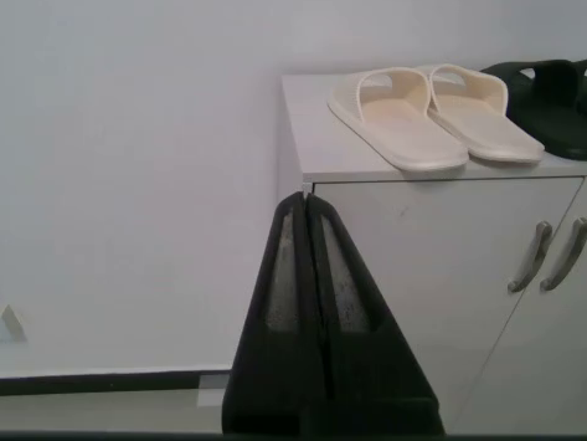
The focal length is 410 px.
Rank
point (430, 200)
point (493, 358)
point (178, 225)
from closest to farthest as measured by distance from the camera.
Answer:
1. point (430, 200)
2. point (493, 358)
3. point (178, 225)

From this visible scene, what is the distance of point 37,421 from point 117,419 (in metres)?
0.159

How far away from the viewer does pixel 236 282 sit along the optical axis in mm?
702

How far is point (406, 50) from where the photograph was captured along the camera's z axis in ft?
1.701

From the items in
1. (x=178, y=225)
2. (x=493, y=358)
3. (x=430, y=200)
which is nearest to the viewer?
(x=430, y=200)

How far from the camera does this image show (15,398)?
81.2 cm

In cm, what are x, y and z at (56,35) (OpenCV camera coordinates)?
(-27.7, -21.6, 45.4)

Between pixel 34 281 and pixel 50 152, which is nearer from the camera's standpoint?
pixel 50 152

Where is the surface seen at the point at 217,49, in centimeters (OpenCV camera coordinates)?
(-9.3, -20.8, 48.6)

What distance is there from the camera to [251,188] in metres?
0.597

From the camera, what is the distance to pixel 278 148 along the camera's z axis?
0.565 meters

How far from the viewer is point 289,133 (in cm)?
38.2

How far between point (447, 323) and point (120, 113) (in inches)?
18.35

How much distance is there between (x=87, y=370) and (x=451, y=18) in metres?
0.885

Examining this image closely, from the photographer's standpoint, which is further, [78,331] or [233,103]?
[78,331]

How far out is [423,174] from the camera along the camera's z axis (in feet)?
1.019

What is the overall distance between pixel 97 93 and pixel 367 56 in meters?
0.345

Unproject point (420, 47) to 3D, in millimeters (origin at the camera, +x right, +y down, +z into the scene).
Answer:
(159, -218, 520)

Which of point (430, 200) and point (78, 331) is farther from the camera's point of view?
point (78, 331)

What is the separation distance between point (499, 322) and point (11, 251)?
27.32 inches

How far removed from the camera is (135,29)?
0.462m

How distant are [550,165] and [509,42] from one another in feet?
0.930

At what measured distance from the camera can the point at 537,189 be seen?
0.339 metres
